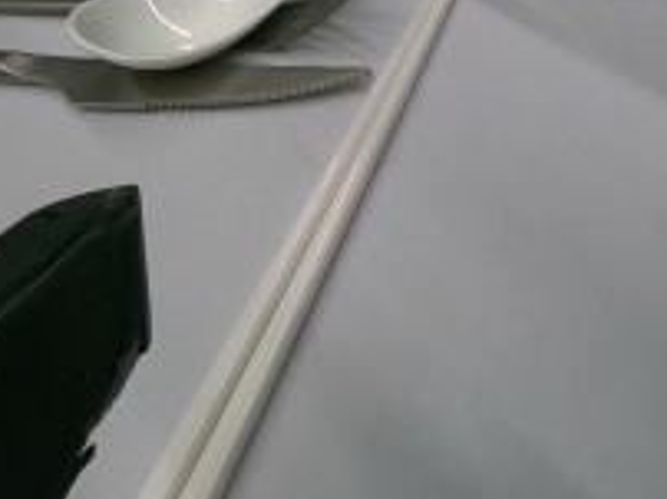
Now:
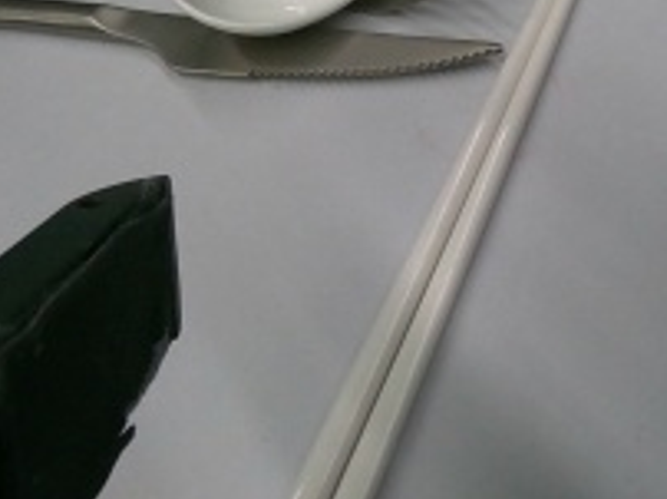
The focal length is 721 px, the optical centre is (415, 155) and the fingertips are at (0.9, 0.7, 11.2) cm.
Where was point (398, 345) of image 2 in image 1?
[265, 328]
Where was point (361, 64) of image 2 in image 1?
[247, 92]
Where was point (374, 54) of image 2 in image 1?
[259, 83]
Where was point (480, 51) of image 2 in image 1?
[352, 76]
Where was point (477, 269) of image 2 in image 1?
[340, 262]
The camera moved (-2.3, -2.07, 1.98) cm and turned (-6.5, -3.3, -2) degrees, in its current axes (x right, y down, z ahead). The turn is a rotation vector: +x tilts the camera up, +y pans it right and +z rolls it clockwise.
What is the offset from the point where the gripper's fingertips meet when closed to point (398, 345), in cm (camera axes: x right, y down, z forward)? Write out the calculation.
Match in image 1: (265, 328)
Lens distortion: small
Without the rotation = (265, 328) rotated by (6.5, 3.3, 2) degrees = (306, 238)
Disparity in y = 238 - 345 = -107 px
Pixels from centre = 238 - 155 = 83 px
Depth = (focal length * move down - pixels from centre * move ahead) / disparity = (721 * (-2.07) - 83 * 1.98) / (-107) = (-1492.47 - 164.34) / (-107) = -1656.81 / (-107) = 15.5 cm
Right of the camera = (x - centre x) * depth / focal length = (398 - 415) * 15.5 / 721 = -0.4 cm
Down from the camera = (y - centre y) * depth / focal length = (345 - 155) * 15.5 / 721 = 4.1 cm
Offset = (right, down, depth) - fingertips = (-0.4, 4.1, 15.5) - (0.9, 0.7, 11.2) = (-1.3, 3.4, 4.3) cm
Between the fingers? no
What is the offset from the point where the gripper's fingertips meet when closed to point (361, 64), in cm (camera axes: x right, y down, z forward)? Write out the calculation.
Match in image 1: (247, 92)
Lens distortion: small
Without the rotation = (247, 92) rotated by (6.5, 3.3, 2) degrees = (292, 4)
Disparity in x = 292 - 361 = -69 px
Pixels from centre = 292 - 415 = -123 px
Depth = (focal length * move right - pixels from centre * move ahead) / disparity = (721 * (-2.3) - (-123) * 1.98) / (-69) = (-1658.3 - (-243.54)) / (-69) = -1414.76 / (-69) = 20.5 cm
Right of the camera = (x - centre x) * depth / focal length = (361 - 415) * 20.5 / 721 = -1.5 cm
Down from the camera = (y - centre y) * depth / focal length = (64 - 155) * 20.5 / 721 = -2.6 cm
Offset = (right, down, depth) - fingertips = (-1.5, -2.6, 20.5) - (0.9, 0.7, 11.2) = (-2.4, -3.3, 9.3) cm
Between the fingers? no
